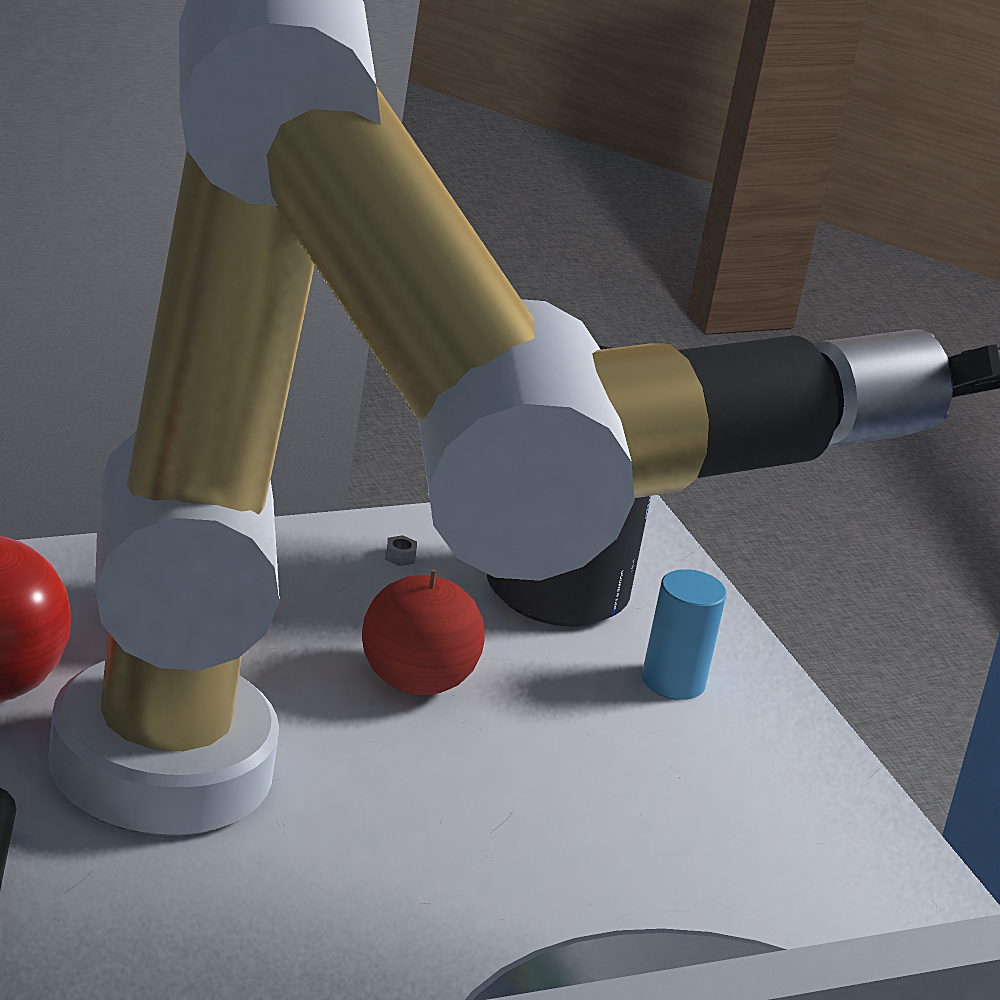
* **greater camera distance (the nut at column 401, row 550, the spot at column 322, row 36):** the nut at column 401, row 550
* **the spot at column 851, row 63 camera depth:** 3.58 metres
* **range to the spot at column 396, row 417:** 3.42 metres
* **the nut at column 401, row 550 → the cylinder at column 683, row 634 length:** 0.18 metres
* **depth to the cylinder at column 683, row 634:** 1.52 metres
